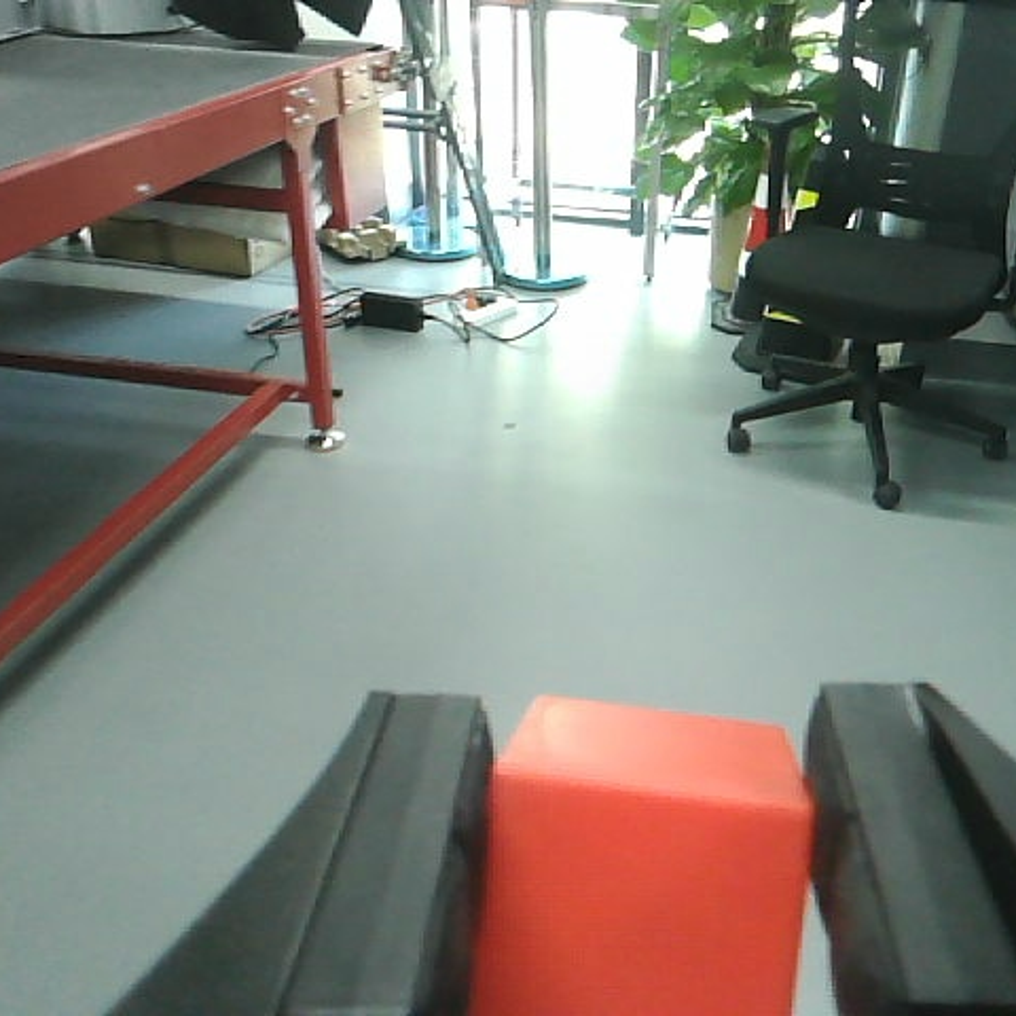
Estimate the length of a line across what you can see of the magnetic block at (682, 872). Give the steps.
Real span ≈ 2.9 cm
Edge pixels: (487, 853), (808, 885)
Span in pixels = sqrt((808 - 487)^2 + (885 - 853)^2) = 323 px
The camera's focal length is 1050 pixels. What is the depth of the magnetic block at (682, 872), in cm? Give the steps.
Distance from the camera = focal length * real span / span in pixels = 1050 * 2.9 / 323 = 9.4 cm
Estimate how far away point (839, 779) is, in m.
0.09
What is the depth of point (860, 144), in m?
2.36
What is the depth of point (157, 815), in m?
1.38
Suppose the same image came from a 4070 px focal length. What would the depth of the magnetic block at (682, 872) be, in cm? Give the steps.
Distance from the camera = focal length * real span / span in pixels = 4070 * 2.9 / 323 = 36.5 cm
